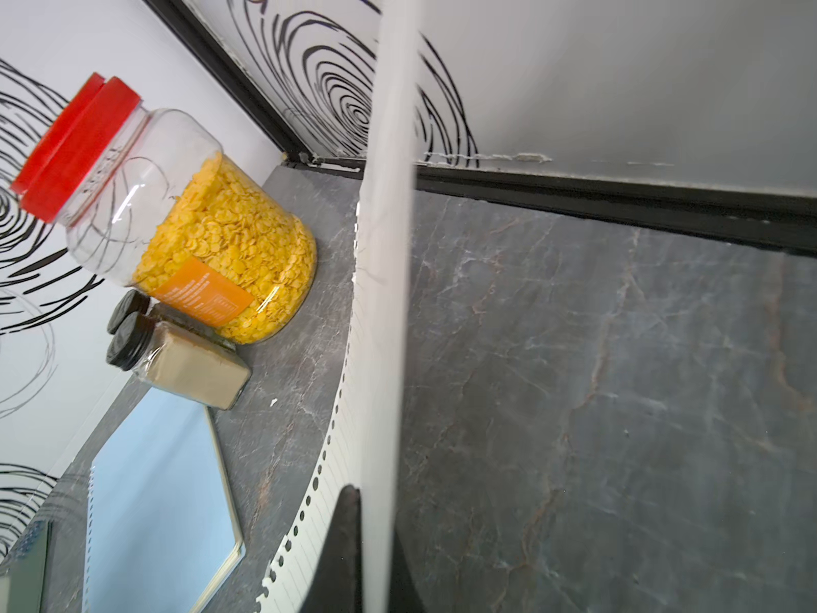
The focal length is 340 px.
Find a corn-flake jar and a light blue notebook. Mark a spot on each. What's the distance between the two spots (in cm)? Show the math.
Corn-flake jar: at (172, 224), depth ≈ 24.6 cm
Light blue notebook: at (165, 547), depth ≈ 29.0 cm
Difference in the image plane ≈ 24.8 cm
Depth difference = 29.0 − 24.6 = 4.4 cm
Total distance = √(difference in the image plane² + depth difference²) = √(24.8² + 4.4²) = 25.2 cm
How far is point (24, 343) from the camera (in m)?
0.474
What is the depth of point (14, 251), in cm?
43.9
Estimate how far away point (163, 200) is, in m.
0.241
